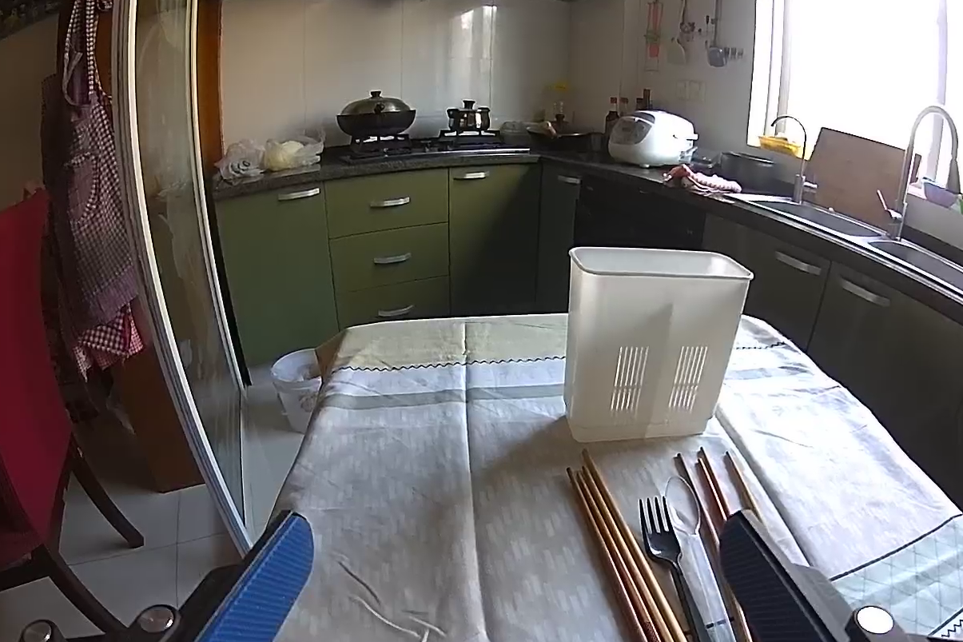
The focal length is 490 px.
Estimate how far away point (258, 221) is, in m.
1.475
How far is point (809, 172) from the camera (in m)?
1.306
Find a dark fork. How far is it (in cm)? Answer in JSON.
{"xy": [654, 511], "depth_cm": 35.4}
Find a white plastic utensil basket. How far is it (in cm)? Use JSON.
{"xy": [654, 320], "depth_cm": 36.1}
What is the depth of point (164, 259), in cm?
79.9
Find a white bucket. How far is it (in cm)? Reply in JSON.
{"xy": [294, 373], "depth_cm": 159.0}
